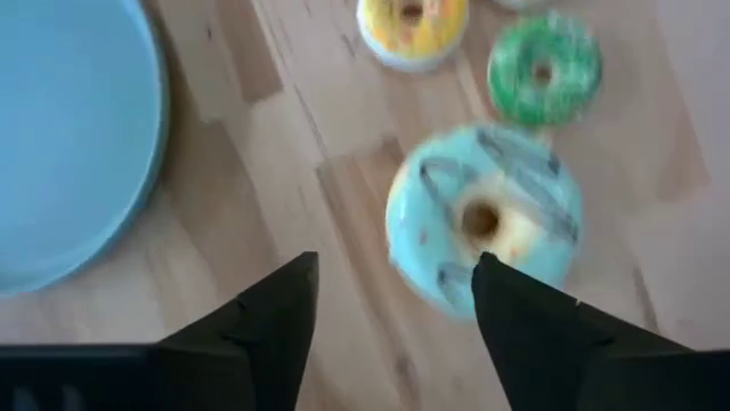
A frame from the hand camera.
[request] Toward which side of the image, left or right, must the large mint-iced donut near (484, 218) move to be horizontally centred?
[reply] left
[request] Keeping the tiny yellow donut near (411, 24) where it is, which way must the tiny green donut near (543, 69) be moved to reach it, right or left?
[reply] left
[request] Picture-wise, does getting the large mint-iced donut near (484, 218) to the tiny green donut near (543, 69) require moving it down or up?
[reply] up
